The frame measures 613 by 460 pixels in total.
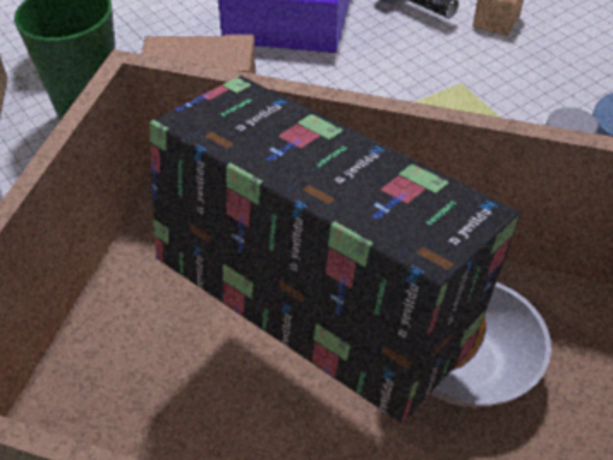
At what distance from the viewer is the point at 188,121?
42.4cm

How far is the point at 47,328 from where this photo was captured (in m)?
0.54

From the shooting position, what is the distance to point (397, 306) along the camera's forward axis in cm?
36.6

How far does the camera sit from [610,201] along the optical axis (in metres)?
0.53

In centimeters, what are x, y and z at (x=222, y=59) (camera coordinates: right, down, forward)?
(-6.6, -13.4, 63.9)

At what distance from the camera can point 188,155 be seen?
1.354ft

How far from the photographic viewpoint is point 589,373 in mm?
533

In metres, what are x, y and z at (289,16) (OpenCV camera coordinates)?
(-0.016, -0.195, 0.751)

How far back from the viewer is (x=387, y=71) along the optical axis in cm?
75.4

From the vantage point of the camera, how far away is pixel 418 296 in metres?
0.35

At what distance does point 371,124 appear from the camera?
1.779ft
